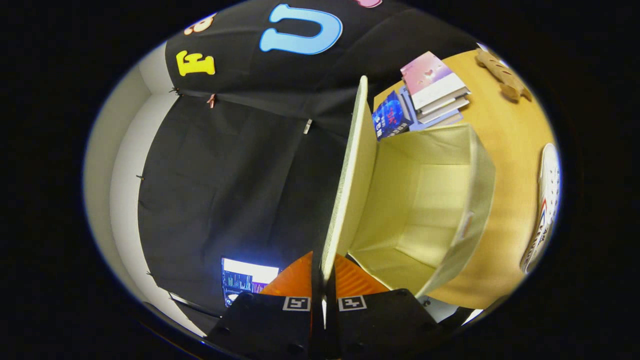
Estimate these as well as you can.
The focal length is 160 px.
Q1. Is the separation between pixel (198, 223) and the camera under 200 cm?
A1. yes

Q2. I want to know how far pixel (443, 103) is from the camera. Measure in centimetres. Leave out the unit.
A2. 25.8

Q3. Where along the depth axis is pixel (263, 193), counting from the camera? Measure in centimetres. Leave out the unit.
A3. 87.2

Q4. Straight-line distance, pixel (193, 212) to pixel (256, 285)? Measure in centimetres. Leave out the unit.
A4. 61.2

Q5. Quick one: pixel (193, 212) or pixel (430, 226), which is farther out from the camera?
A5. pixel (193, 212)

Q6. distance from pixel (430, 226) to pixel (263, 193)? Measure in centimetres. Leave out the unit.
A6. 81.1

